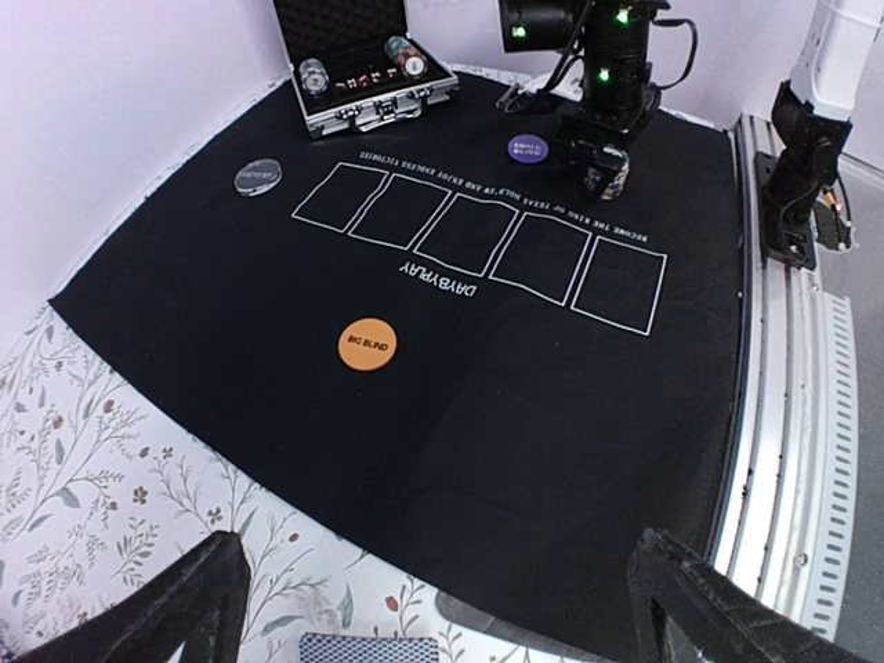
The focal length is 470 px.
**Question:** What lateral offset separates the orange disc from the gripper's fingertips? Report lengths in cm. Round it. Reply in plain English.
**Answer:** The off-center distance of the orange disc from the gripper centerline is 6 cm left.

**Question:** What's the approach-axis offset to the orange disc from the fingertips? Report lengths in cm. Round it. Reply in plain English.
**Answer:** For the fingertips to be even with the orange disc, the arm must advance 28 cm.

